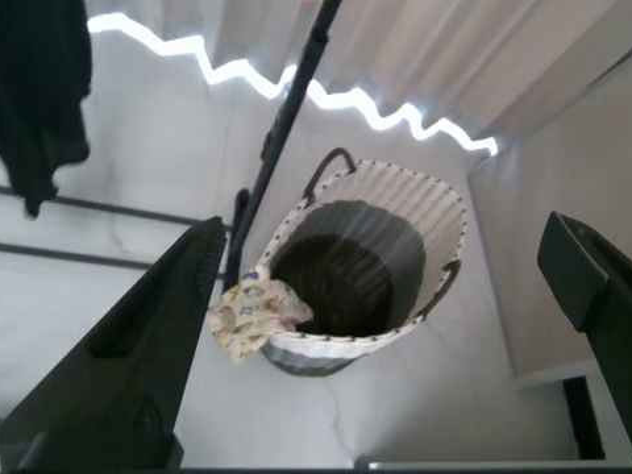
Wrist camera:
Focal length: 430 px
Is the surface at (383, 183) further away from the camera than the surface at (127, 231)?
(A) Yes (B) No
B
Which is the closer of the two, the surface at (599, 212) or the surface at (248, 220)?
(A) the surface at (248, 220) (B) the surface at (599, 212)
A
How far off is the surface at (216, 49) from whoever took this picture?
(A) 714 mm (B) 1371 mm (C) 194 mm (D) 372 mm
B
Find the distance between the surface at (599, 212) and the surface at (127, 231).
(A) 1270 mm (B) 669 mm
A
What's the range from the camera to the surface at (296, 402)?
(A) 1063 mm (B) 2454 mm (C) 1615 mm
A
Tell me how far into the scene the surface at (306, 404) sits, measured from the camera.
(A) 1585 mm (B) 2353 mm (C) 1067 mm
C
